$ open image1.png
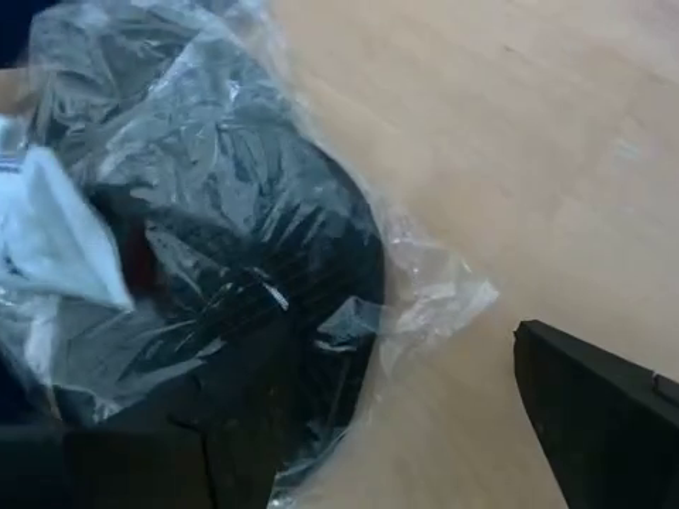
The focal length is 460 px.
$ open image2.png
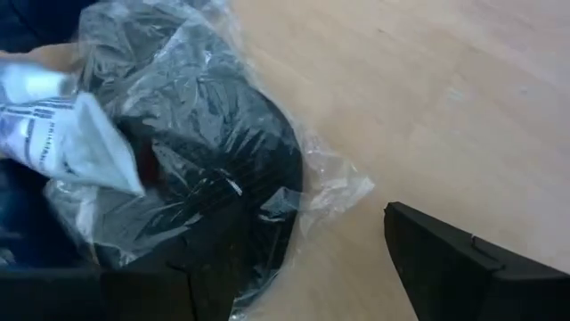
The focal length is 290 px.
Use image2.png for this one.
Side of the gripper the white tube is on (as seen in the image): left
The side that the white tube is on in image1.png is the left.
